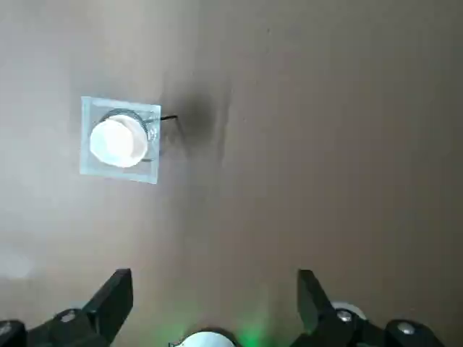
How big is the sideways gap from the hand to the crucible at <119, 139>, and which way? Tell me briefly.
Around 17.0 cm to the left.
As viewed from the wrist camera, by how much is the crucible at <119, 139> above or below the gripper's line? Tell me briefly.
Target offset 7.6 cm up.
Depth of the crucible at <119, 139> from the viewer? Tell me briefly.
It's roughly 44.1 cm from the lens.
